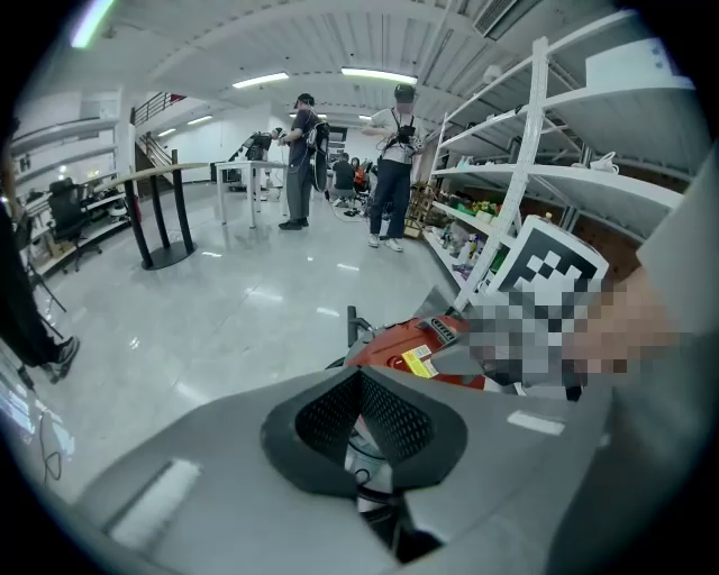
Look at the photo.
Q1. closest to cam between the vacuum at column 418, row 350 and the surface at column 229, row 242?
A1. The vacuum at column 418, row 350.

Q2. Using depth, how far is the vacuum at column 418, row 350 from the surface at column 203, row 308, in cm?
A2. 106.7 centimetres.

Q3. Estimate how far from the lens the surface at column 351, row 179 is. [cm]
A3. 324.1 centimetres.

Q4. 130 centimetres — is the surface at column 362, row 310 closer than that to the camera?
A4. Yes.

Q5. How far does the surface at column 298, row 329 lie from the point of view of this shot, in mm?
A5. 785 millimetres.

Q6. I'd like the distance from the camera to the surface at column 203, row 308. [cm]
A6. 74.3 centimetres.

